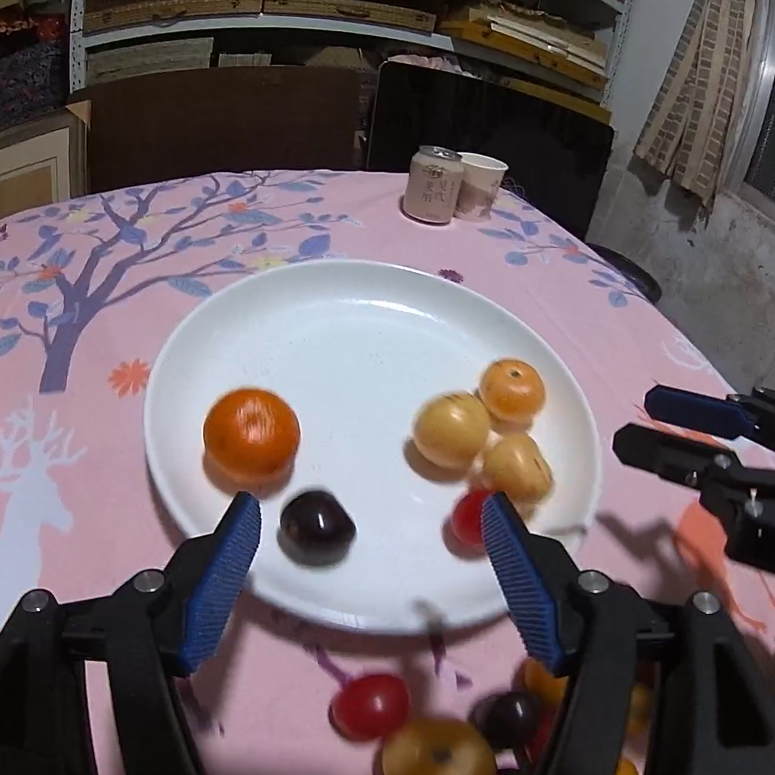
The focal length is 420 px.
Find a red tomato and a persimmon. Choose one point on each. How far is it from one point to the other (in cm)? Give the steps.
Red tomato: at (468, 518), depth ≈ 17.8 cm
Persimmon: at (512, 390), depth ≈ 23.9 cm
Offset in the image plane ≈ 7.1 cm
Depth offset = 23.9 − 17.8 = 6.1 cm
Straight-line distance = √(offset in the image plane² + depth offset²) = √(7.1² + 6.1²) = 9.4 cm
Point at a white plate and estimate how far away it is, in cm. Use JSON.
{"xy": [376, 302], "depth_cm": 31.0}
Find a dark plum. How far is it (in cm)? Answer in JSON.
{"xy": [317, 528], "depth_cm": 16.4}
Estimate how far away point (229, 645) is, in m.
0.149
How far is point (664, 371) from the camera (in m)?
0.342
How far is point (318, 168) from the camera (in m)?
1.181
